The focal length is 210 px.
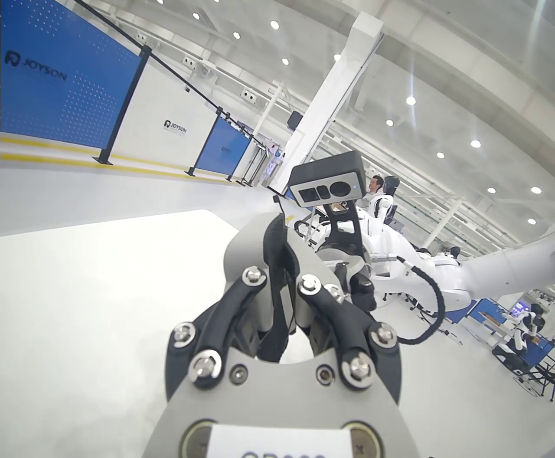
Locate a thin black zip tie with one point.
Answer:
(282, 209)

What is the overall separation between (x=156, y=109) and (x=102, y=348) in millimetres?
2701

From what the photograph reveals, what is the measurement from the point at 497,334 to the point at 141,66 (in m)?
7.026

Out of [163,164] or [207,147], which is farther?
[207,147]

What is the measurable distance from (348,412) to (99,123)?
2.557 m

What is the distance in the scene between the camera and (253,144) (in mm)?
4325

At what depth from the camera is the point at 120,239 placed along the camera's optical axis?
40.4 centimetres

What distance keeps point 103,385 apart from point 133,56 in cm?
245.3

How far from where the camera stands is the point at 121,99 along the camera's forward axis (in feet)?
5.864

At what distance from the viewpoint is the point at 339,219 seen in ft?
0.779

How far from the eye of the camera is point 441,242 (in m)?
5.516

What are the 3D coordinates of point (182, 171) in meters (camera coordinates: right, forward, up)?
(-1.510, 3.119, 0.888)

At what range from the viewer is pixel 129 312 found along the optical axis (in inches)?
11.41

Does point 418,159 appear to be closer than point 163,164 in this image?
No

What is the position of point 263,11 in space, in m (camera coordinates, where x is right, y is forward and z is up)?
(-0.392, 4.076, 4.578)

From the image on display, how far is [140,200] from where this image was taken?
1.809m

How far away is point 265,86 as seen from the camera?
4899mm

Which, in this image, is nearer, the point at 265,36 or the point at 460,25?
the point at 460,25
